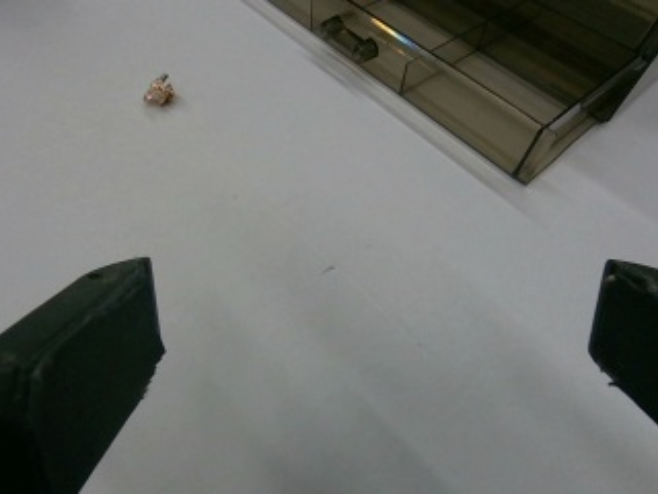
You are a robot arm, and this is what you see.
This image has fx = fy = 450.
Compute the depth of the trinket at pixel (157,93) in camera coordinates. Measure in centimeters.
20.7
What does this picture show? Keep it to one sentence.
Two dark gripper fingers reach in over a pale surface, with a tiny shiny gold-coloured object at the upper left and a smoky, see-through drawer with compartments at the upper right.
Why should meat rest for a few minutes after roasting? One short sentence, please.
Resting helps the meat keep its juices when it is cut.
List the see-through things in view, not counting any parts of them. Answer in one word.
Drawer
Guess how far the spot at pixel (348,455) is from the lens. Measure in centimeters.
13.0
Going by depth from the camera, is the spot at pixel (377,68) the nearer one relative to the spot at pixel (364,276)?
No.
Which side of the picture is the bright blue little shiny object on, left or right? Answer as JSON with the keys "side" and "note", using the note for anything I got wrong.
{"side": "left", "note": "The little shiny object is gold or copper coloured, not bright blue."}
